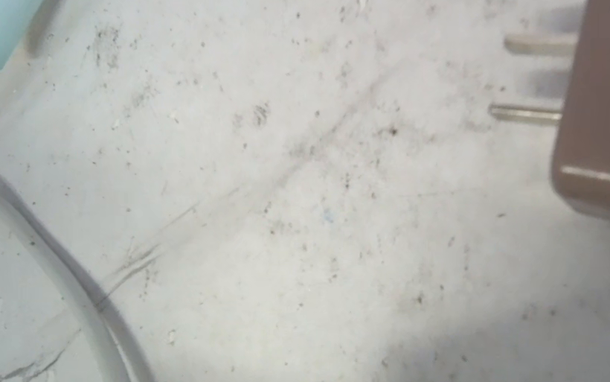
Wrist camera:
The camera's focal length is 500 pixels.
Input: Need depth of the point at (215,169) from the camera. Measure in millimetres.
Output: 167 mm.
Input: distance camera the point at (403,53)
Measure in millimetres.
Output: 128 mm.
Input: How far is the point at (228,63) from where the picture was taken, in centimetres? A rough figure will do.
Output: 17 cm.
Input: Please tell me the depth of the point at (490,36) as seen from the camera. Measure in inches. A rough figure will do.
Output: 4 in.
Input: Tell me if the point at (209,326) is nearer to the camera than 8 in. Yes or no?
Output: Yes.
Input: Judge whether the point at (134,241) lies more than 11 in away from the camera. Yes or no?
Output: No.
